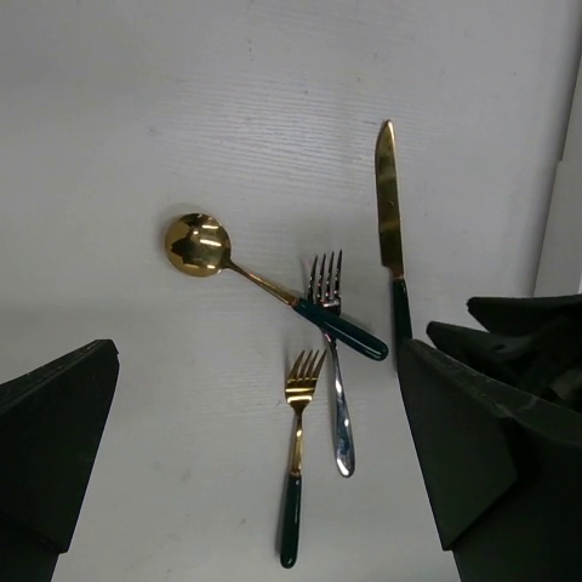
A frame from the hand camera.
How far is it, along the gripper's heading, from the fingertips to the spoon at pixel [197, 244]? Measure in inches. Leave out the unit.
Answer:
5.2
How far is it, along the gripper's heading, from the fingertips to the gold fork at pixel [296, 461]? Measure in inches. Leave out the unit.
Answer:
2.0
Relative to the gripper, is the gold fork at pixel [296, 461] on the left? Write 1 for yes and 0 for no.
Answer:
0
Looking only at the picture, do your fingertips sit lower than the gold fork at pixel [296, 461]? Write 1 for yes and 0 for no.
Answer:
0
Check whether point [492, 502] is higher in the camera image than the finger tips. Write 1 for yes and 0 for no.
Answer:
0
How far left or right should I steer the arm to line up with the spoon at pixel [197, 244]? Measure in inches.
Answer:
1.6 left
